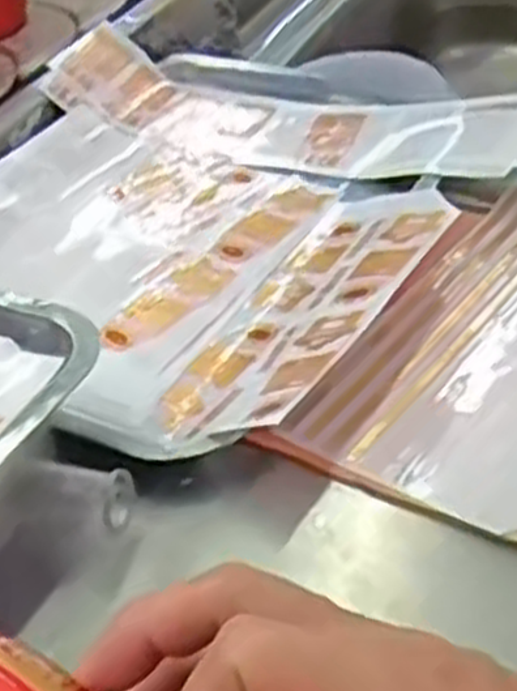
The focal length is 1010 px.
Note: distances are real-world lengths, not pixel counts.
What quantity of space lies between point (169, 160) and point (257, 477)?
0.928ft

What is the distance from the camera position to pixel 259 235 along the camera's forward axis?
588 millimetres

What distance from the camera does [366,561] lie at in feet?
1.376

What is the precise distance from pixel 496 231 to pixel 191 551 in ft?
0.880

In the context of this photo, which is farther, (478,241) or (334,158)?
(334,158)

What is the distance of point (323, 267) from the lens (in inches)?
21.88

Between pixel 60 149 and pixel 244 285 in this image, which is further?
pixel 60 149

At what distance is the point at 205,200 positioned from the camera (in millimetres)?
628

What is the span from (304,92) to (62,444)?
336 mm

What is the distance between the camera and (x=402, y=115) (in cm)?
66.5

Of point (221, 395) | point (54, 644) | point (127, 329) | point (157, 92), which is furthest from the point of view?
point (157, 92)

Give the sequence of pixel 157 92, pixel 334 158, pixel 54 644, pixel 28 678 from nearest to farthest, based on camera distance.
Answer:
pixel 28 678
pixel 54 644
pixel 334 158
pixel 157 92

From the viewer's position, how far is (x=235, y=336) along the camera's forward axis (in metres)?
0.521

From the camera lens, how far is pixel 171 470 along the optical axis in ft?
1.518

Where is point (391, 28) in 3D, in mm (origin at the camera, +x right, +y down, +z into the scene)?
(114, -277, 922)

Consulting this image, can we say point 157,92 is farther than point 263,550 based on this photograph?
Yes

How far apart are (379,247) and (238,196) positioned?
12.0 cm

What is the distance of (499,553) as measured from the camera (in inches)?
16.34

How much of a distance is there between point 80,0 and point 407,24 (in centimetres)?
29.0

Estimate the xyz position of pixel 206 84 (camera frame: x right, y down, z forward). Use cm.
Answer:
(-3.7, -18.1, 71.9)

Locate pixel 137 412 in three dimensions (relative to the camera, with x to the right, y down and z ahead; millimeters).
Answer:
(-58, 32, 483)

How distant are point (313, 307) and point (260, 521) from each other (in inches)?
4.93

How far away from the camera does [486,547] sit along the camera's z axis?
0.417 meters
